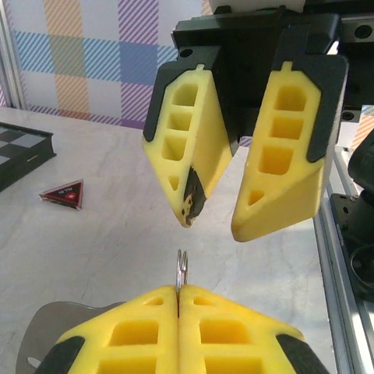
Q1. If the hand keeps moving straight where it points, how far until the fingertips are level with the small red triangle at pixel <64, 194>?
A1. Approx. 0.322 meters.

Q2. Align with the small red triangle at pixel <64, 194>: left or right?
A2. Left.

